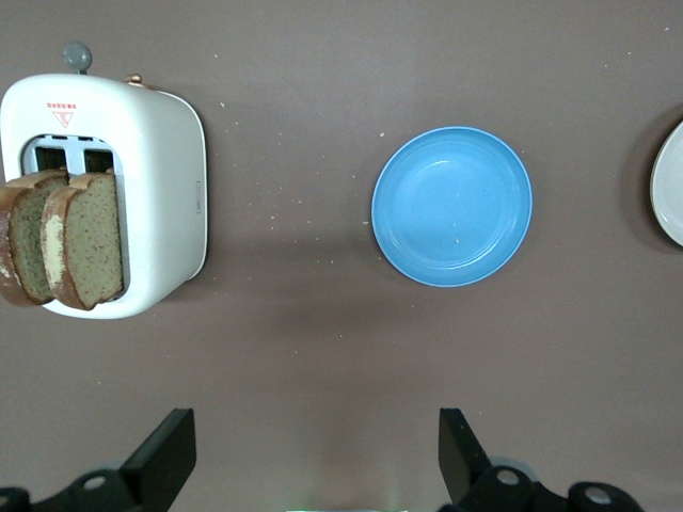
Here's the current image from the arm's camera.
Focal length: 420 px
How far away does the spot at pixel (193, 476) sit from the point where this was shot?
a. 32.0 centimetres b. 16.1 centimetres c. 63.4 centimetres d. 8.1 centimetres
c

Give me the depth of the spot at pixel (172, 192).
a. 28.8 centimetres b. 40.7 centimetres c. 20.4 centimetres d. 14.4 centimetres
b

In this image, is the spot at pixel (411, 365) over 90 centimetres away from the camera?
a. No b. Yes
a

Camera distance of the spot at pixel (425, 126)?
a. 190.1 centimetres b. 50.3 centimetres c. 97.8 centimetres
b

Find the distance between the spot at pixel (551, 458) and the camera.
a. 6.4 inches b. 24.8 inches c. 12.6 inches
b

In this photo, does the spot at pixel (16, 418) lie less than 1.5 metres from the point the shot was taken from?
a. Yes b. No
a

